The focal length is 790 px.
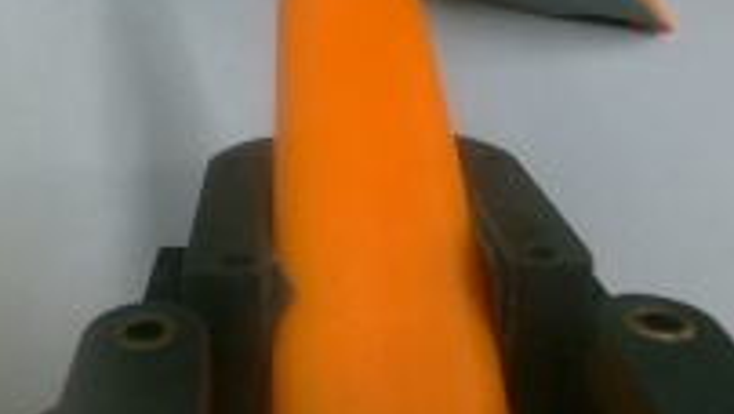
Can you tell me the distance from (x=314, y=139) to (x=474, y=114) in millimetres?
130

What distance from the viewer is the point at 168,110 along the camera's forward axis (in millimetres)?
188

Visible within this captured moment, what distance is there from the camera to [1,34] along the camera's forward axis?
7.58 inches

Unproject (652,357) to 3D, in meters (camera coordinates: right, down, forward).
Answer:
(0.023, 0.012, 0.068)

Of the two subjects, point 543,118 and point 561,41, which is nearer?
point 543,118

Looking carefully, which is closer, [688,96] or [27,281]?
[27,281]

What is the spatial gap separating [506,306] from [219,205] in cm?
3.4

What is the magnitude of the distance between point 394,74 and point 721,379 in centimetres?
4.6

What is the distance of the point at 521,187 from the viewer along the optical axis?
0.093m

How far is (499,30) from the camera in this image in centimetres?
24.3

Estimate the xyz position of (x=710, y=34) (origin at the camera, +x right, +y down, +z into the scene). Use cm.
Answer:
(11.2, -5.7, 27.0)

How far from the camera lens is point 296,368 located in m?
0.076

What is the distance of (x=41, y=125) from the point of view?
17.5cm

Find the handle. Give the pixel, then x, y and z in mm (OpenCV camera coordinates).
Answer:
[357,52], at (-1, -18, 90)

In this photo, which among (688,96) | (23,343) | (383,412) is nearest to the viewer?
(383,412)

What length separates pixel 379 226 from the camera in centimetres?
8.2

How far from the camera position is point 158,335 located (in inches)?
2.82

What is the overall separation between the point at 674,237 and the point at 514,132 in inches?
1.82
